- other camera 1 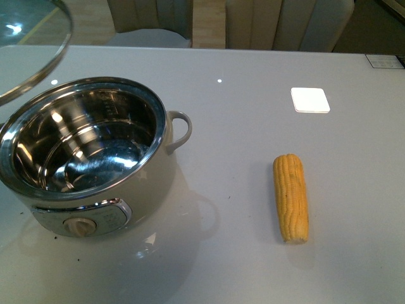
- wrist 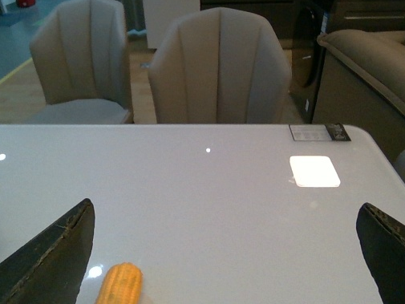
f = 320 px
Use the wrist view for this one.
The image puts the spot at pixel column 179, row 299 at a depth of 0.43 meters.
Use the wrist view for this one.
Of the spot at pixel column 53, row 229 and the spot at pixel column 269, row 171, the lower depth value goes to the spot at pixel column 53, row 229.
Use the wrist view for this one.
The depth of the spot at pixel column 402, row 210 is 0.58 meters.
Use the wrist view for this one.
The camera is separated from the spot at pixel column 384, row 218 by 0.09 meters.
